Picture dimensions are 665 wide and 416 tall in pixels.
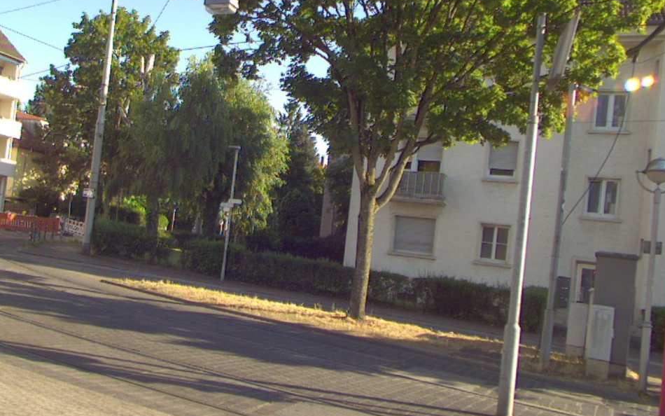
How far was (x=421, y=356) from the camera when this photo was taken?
498 inches

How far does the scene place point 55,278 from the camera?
17202 millimetres

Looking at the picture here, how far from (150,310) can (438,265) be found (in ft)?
48.9

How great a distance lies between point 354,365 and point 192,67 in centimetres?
1956

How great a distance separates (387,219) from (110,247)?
10731 mm

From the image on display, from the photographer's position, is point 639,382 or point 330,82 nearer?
point 639,382

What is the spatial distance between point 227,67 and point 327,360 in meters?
7.97

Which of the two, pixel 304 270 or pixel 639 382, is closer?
pixel 639 382

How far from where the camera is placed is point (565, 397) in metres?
11.0

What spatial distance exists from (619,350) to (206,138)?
18.8 m

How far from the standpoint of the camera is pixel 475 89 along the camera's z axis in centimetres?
1465

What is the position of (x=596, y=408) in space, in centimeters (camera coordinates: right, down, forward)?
(361, 270, 1047)

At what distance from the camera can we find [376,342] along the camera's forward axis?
13.1m

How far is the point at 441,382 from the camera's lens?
10551 millimetres

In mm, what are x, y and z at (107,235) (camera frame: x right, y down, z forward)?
(-8665, 1036, 25681)

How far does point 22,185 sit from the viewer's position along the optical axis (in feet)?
196

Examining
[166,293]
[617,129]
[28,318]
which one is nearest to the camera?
[28,318]

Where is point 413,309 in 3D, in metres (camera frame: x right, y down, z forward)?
(2.46, 3.10, 22.63)

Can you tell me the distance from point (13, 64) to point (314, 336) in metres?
43.2

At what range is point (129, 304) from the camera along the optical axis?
13958 mm

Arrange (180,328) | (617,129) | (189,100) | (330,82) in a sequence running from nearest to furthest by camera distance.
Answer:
(180,328)
(330,82)
(617,129)
(189,100)

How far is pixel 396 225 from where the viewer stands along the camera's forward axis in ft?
88.6

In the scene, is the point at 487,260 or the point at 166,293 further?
the point at 487,260
